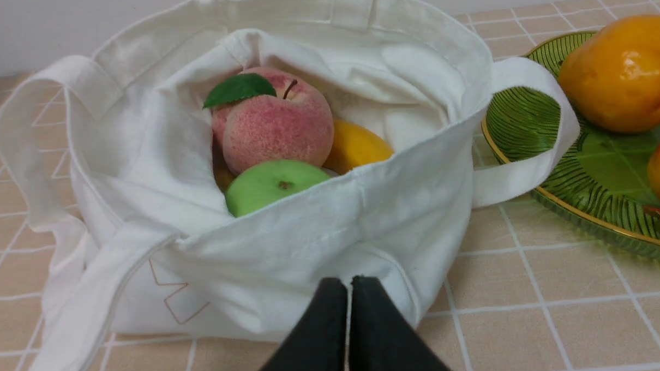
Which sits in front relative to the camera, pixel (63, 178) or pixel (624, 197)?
pixel (624, 197)
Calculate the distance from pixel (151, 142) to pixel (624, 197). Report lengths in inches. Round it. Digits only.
11
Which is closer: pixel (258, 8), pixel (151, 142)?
pixel (151, 142)
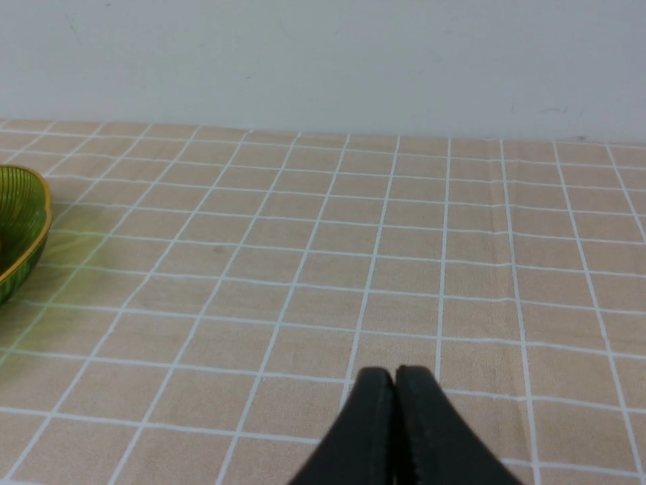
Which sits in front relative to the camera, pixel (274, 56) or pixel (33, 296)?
pixel (33, 296)
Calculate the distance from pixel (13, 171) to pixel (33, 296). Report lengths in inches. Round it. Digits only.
4
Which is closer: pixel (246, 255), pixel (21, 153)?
pixel (246, 255)
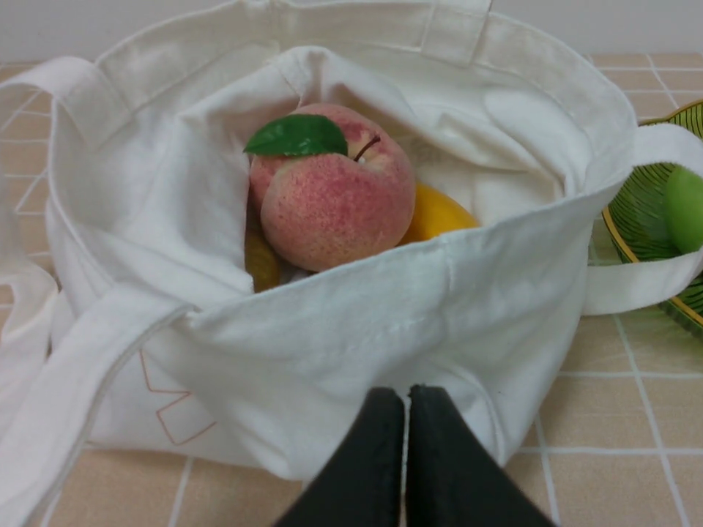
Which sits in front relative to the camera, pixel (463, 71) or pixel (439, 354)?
pixel (439, 354)
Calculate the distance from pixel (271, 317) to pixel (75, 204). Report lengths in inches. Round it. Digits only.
4
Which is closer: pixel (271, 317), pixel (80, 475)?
pixel (271, 317)
